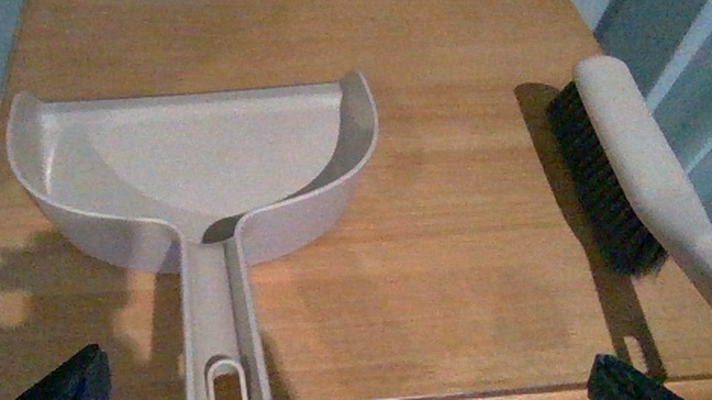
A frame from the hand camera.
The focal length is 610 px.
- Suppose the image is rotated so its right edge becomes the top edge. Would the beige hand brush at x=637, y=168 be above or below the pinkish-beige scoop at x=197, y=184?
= above
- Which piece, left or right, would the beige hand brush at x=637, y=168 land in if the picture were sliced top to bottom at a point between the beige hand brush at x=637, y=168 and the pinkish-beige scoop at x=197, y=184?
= right
